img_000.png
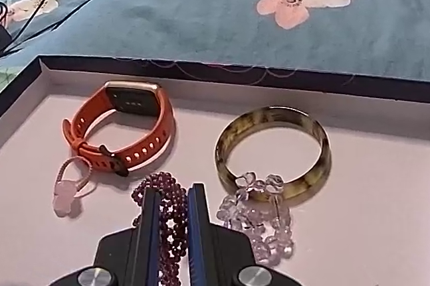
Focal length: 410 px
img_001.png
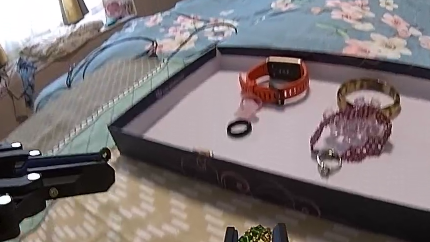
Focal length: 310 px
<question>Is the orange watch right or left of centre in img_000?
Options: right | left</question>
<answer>left</answer>
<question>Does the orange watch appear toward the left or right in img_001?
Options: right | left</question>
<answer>right</answer>
